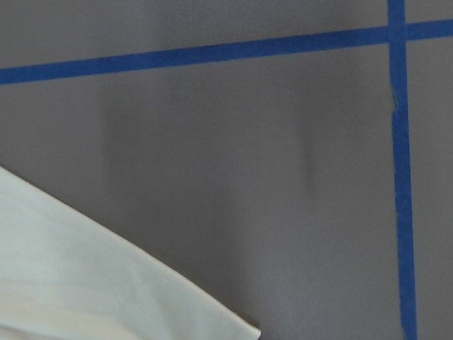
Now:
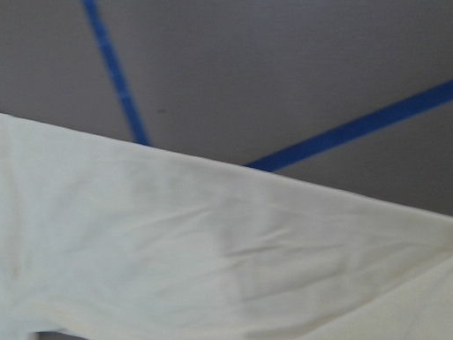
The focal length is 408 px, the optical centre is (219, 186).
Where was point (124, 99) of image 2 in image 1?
out of view
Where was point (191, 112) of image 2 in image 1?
out of view
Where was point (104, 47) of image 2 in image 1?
out of view
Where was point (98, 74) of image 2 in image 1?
out of view
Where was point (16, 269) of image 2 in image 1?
out of view
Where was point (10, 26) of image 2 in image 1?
out of view
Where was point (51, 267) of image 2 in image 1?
out of view
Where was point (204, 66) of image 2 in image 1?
out of view
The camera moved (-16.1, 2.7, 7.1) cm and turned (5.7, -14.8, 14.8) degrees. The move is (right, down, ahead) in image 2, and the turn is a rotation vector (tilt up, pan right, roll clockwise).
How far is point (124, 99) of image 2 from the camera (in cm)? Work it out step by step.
Match in image 1: out of view, so can't triangulate
Depth by eye: about 26.9 cm
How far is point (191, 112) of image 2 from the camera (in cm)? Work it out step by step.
Match in image 1: out of view, so can't triangulate
Depth by eye: about 25.5 cm
